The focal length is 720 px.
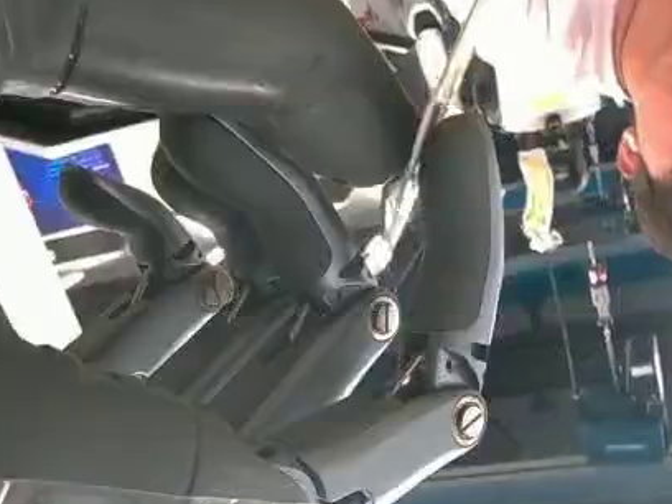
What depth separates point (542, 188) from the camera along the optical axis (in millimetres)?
2086

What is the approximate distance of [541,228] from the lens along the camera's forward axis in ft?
6.829

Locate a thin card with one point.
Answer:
(450, 78)

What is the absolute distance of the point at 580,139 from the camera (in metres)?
2.227

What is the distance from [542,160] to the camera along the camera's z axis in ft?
6.808

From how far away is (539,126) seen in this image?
2153mm
